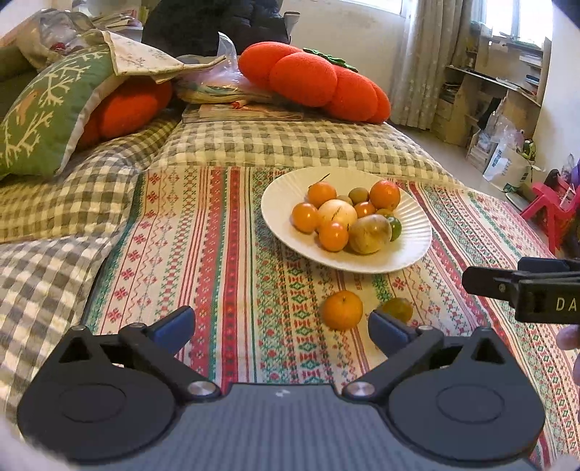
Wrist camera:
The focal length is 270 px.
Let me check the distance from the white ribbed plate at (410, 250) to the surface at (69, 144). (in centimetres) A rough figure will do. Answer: 50 centimetres
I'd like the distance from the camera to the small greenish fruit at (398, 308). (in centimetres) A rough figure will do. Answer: 24 centimetres
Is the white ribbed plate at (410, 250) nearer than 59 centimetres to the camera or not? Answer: Yes
